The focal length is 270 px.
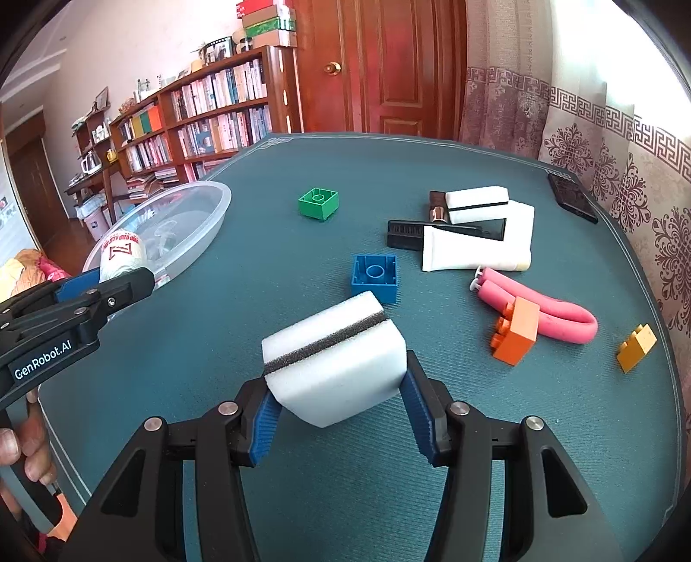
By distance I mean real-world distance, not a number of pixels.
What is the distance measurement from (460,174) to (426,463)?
15.06 inches

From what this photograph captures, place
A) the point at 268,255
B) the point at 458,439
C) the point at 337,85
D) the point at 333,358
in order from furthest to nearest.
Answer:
1. the point at 337,85
2. the point at 268,255
3. the point at 333,358
4. the point at 458,439

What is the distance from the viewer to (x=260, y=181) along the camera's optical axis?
37.5 cm

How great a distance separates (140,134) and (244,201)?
193.4 cm

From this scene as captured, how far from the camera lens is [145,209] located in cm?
31.0

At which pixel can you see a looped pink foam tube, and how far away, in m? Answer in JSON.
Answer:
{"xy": [547, 310], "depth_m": 0.157}

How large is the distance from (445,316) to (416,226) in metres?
0.095

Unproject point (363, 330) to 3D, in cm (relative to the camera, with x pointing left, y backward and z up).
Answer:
(-0.8, -8.9, -1.4)

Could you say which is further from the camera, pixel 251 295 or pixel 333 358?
pixel 251 295

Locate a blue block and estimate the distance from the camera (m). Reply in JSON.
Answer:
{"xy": [375, 276], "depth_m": 0.195}

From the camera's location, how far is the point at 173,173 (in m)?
1.395

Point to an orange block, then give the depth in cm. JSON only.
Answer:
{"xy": [515, 330], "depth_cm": 13.0}

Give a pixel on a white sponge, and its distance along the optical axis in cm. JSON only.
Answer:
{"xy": [334, 362], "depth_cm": 8.5}

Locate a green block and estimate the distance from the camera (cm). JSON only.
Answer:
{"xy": [318, 203], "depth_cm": 25.9}

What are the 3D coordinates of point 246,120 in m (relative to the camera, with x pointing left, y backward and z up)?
(0.479, -1.084, 0.848)

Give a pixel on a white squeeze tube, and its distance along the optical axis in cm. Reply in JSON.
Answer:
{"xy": [475, 253], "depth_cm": 19.9}

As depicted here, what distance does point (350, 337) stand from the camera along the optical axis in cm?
8.9

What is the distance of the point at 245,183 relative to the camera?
379 millimetres

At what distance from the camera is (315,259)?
0.769 feet

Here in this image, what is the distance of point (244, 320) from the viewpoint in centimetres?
19.3

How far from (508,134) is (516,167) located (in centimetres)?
19.6

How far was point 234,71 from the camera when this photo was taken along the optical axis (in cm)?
89.5

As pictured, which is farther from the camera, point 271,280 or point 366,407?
point 271,280
